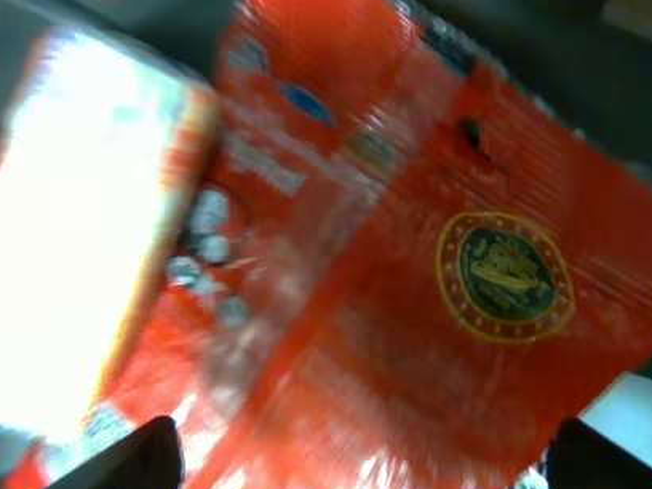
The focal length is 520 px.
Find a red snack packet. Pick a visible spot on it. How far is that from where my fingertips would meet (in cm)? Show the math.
Where the fingertips would meet: pixel (355, 446), depth ≈ 9.5 cm
Red snack packet: pixel (518, 275), depth ≈ 10.1 cm
Forward = object depth - fingertip depth = 10.1 - 9.5 = 0.6 cm
Right of the fingertips ≈ 3.2 cm
Down from the fingertips ≈ -3.1 cm
Total distance = √(forward² + right² + down²) = √(0.6² + 3.2² + (-3.1)²) = 4.5 cm
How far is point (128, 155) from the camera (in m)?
0.09
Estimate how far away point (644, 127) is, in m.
0.11
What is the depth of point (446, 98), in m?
0.10
